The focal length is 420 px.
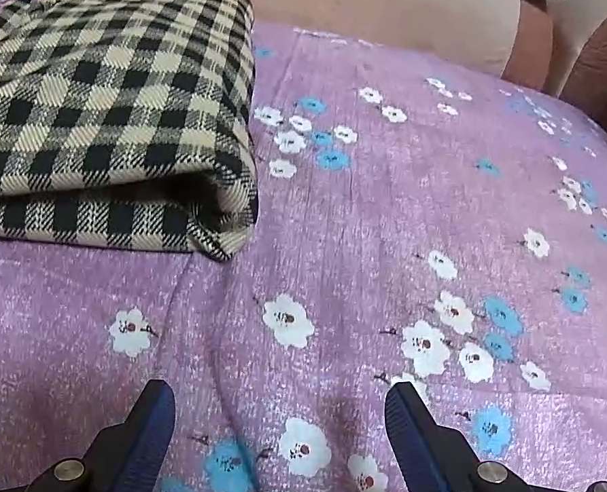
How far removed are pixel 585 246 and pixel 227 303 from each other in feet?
0.926

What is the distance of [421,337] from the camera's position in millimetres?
184

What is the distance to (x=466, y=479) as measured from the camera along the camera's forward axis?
7.0 centimetres

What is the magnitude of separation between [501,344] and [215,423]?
0.144 m

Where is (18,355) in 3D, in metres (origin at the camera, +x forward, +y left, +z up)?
(0.131, 0.111, -0.041)

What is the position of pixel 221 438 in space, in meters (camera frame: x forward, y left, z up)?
(0.130, 0.028, -0.066)

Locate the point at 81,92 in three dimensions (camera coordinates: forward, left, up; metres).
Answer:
(0.178, 0.109, 0.079)

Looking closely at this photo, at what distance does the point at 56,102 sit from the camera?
172 millimetres

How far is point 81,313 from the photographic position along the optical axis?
0.505 feet

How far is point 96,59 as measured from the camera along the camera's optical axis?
0.184 m

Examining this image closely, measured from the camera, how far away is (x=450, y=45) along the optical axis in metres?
0.586

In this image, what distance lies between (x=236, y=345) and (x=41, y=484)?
98 millimetres

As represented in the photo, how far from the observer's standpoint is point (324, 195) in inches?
9.91

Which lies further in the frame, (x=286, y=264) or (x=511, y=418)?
(x=286, y=264)

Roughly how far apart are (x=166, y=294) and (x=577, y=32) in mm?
805

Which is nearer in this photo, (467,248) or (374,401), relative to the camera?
(374,401)

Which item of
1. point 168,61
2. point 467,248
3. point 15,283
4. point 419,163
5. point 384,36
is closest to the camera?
point 15,283

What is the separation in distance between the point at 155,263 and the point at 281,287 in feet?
0.194

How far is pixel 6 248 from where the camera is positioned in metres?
0.168

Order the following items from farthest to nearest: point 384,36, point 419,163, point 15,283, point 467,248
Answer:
1. point 384,36
2. point 419,163
3. point 467,248
4. point 15,283

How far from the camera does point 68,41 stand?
196 mm

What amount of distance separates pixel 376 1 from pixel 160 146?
536mm

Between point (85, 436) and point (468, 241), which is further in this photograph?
point (468, 241)
